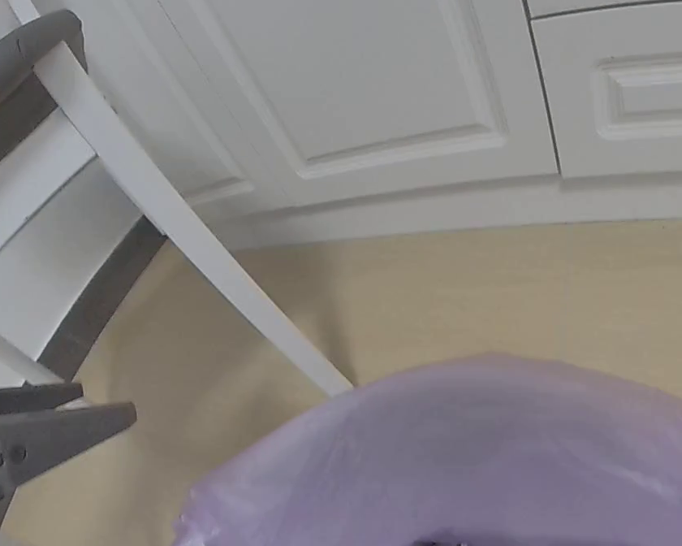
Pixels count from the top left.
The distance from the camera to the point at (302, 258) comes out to 73 cm.
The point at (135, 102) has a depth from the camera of 64 cm.
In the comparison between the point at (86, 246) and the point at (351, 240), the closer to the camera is the point at (351, 240).
